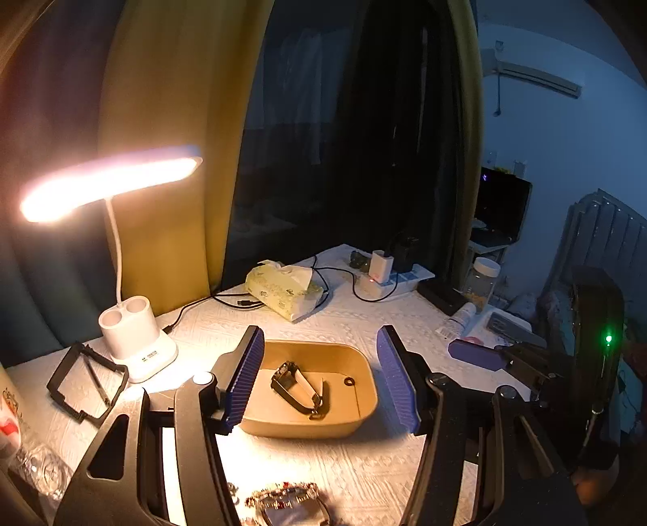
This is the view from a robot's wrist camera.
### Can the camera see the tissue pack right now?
Yep.

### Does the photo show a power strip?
Yep.

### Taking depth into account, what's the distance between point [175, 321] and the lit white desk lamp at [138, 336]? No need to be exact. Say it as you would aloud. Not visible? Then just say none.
Ten centimetres.

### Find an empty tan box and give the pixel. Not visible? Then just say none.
none

